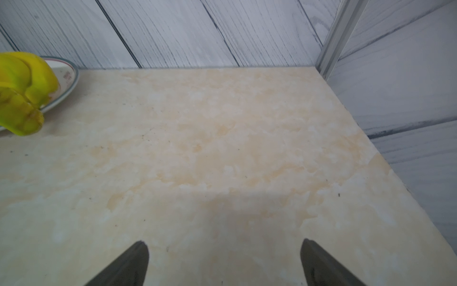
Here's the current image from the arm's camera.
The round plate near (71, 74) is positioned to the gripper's left.
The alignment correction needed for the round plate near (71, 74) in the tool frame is 26.4 cm to the left and 7.1 cm up.
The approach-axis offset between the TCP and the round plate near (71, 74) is 22.6 cm.
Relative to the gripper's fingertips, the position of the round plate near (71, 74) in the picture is higher.
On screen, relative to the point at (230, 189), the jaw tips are lower.
